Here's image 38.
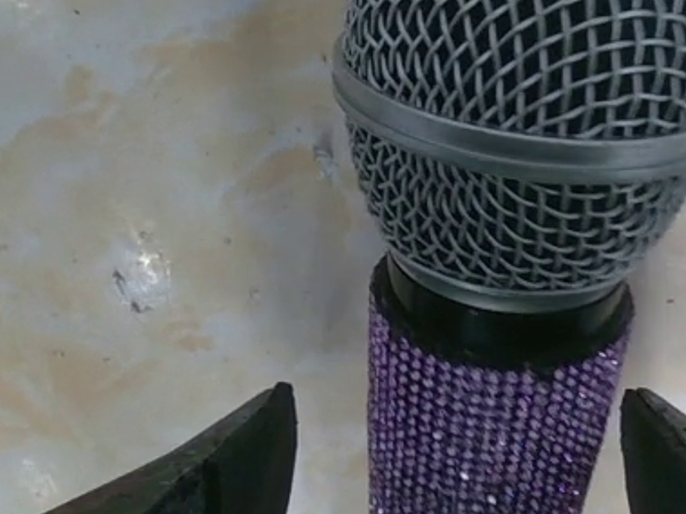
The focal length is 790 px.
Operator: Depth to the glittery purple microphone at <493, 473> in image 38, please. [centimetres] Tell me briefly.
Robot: It's roughly 11.8 centimetres from the lens.
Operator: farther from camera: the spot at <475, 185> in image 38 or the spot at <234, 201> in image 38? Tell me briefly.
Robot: The farther one is the spot at <234, 201> in image 38.
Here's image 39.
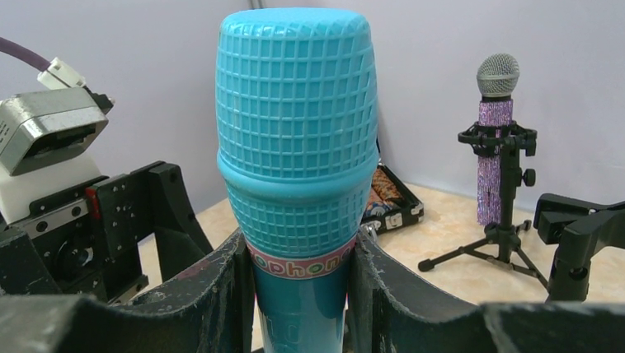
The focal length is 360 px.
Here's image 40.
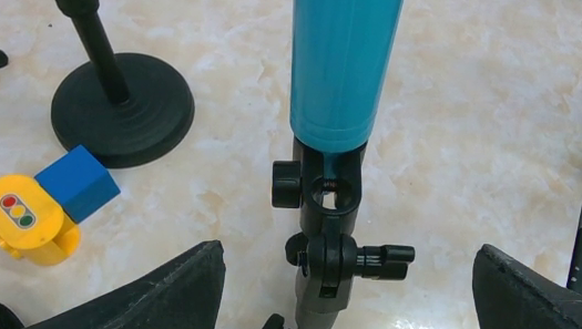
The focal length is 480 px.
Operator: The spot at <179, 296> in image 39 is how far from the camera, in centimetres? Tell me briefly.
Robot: About 7.4 centimetres from the camera.
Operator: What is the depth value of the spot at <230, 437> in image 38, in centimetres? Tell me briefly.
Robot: Estimated at 11.4 centimetres.
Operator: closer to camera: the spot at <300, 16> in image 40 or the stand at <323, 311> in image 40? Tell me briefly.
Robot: The spot at <300, 16> in image 40 sits closer.
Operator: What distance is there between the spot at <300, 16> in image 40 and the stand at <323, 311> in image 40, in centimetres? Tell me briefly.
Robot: The distance is about 10.5 centimetres.
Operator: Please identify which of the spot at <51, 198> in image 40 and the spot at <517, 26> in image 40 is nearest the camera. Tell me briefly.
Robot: The spot at <51, 198> in image 40 is the nearer one.
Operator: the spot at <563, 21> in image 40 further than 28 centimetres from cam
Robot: Yes.
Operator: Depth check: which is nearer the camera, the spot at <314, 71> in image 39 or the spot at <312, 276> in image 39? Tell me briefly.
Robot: The spot at <314, 71> in image 39, I think.
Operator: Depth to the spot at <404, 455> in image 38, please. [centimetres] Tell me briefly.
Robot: The spot at <404, 455> in image 38 sits about 12.5 centimetres away.
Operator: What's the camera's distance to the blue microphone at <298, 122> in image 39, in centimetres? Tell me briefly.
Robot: 7.3 centimetres or so.
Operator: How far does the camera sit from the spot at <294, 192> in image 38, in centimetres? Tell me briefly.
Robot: Its depth is about 14.5 centimetres.
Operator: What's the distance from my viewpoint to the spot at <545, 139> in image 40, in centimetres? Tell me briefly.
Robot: Looks like 41.8 centimetres.
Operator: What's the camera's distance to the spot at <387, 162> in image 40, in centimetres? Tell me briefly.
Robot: The depth is 40.1 centimetres.
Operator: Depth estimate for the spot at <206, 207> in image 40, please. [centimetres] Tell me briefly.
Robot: It's roughly 37.5 centimetres from the lens.
